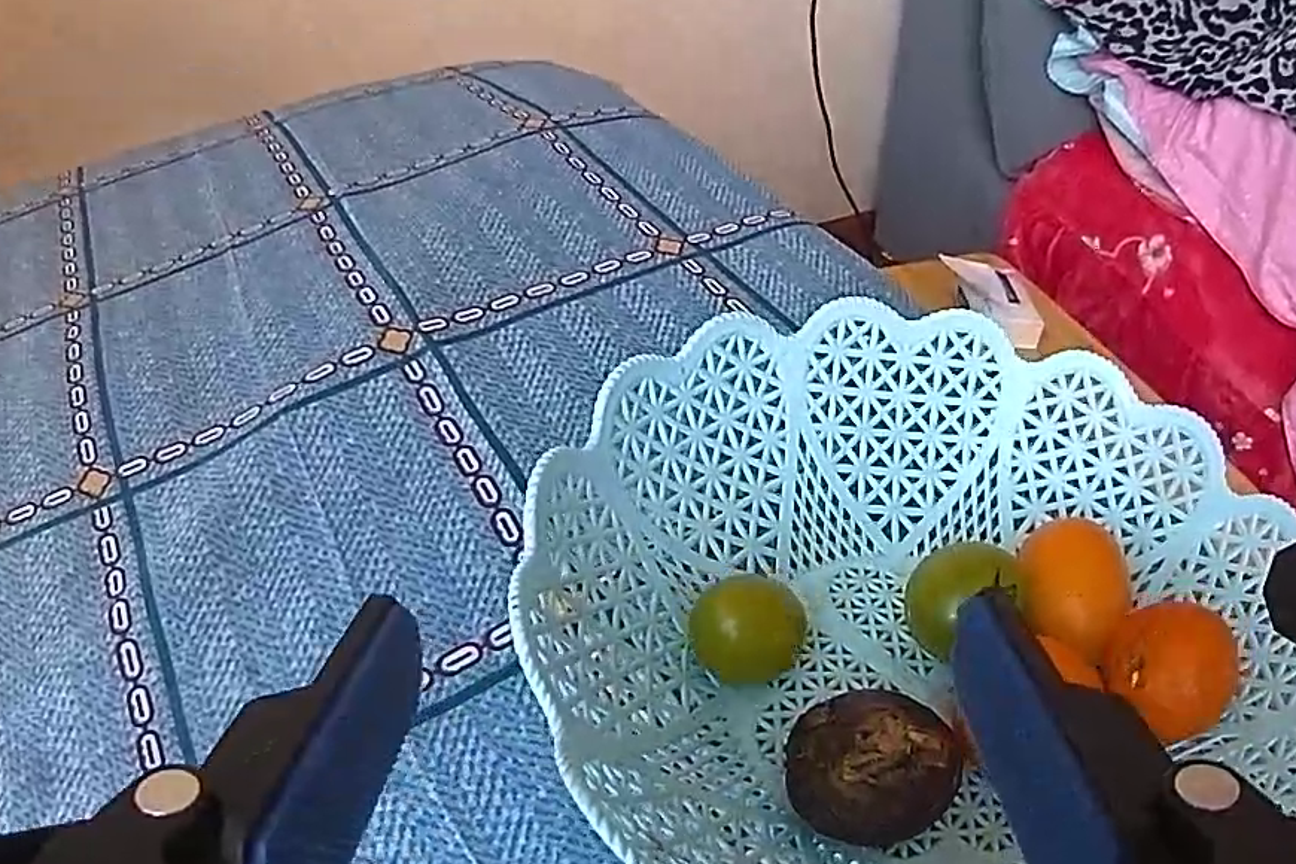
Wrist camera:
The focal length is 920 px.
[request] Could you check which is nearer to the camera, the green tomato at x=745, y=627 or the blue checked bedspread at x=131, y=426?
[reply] green tomato
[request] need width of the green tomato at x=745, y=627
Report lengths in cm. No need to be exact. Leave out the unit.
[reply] 3
